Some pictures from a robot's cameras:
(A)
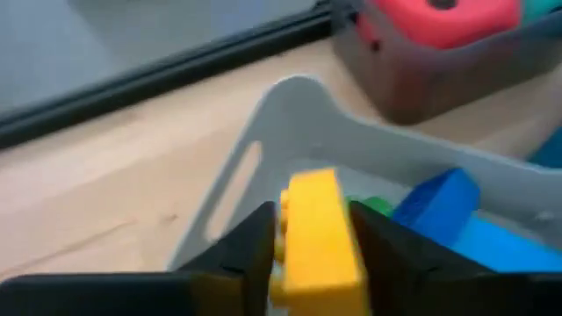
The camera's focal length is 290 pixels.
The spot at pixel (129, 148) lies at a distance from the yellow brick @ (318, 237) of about 0.222 m.
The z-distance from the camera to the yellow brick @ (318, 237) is 0.083 m.
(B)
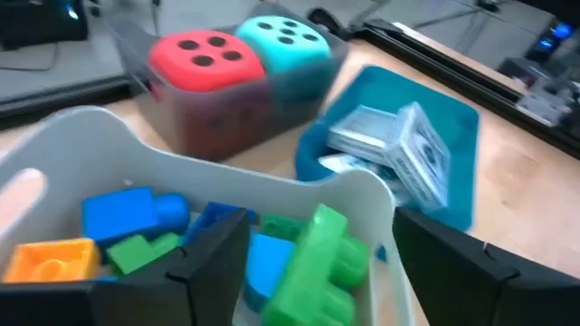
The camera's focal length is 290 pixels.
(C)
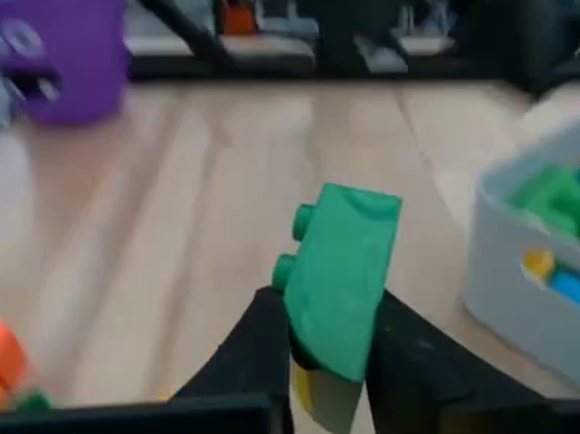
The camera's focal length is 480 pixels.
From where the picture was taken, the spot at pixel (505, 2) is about 0.146 m away.
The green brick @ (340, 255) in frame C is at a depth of 0.098 m.
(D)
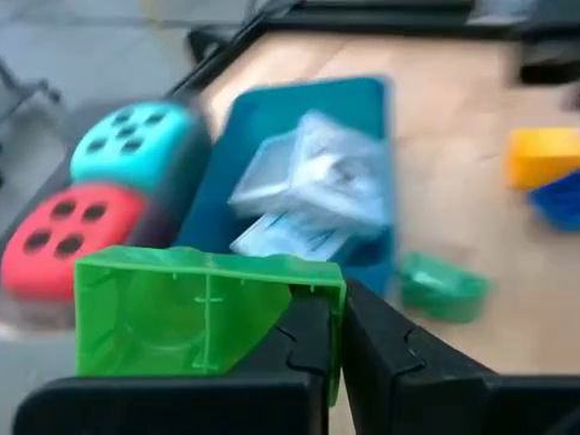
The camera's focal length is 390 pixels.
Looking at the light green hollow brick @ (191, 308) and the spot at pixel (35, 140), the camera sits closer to the light green hollow brick @ (191, 308).
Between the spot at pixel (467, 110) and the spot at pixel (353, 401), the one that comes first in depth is the spot at pixel (353, 401).
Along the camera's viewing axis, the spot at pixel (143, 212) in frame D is 0.244 m out.
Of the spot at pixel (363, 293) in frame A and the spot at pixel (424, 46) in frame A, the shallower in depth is the spot at pixel (363, 293) in frame A.
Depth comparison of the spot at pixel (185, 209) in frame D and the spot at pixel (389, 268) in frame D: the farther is the spot at pixel (185, 209) in frame D.
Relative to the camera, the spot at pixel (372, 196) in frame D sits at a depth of 0.257 m.
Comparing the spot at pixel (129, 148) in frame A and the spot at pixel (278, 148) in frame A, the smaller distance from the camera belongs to the spot at pixel (278, 148) in frame A.
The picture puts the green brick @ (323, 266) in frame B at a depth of 0.148 m.
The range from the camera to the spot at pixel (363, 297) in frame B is 0.162 m.
